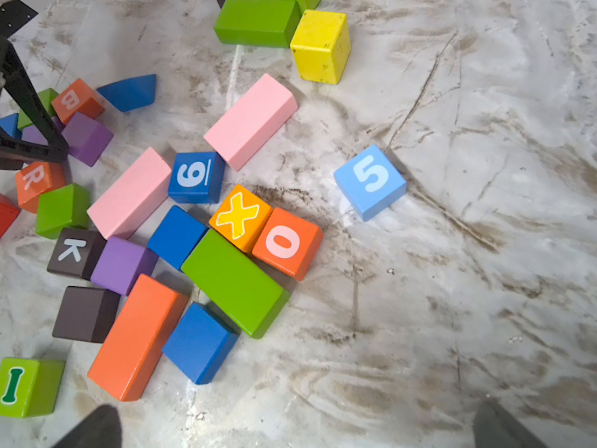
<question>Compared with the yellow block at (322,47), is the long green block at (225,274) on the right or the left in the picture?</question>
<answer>left</answer>
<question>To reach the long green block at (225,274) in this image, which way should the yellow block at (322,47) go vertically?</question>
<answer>down</answer>
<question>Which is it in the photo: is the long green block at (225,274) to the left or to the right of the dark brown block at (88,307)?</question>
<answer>right</answer>
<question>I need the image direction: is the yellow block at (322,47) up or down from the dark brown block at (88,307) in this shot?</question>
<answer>up</answer>
